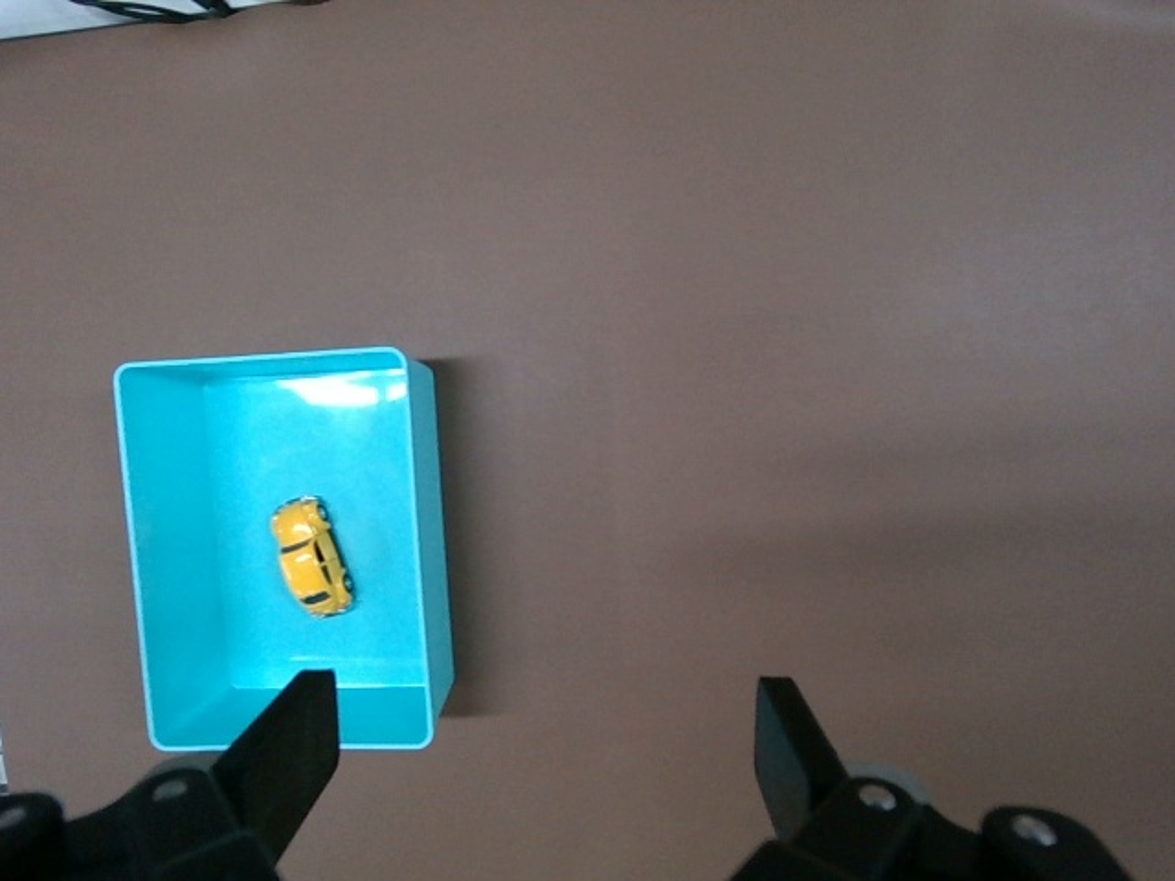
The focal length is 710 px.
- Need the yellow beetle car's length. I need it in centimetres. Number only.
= 10.9
